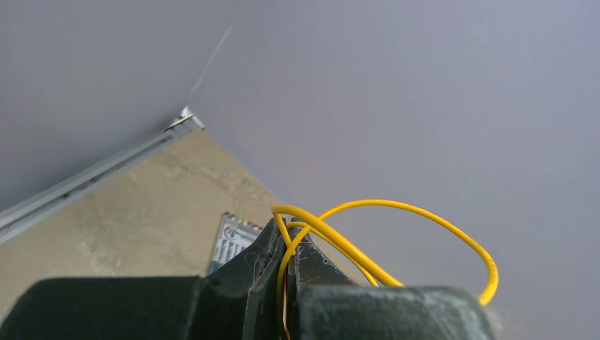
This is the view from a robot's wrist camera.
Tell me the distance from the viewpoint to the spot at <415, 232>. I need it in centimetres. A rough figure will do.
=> 60 centimetres
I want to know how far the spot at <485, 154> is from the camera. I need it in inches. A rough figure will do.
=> 19 inches
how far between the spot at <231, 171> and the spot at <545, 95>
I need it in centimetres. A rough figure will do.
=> 54 centimetres
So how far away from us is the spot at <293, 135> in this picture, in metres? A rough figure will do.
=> 0.59 metres
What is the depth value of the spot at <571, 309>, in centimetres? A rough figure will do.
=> 56 centimetres
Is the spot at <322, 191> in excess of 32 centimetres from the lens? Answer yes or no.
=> yes
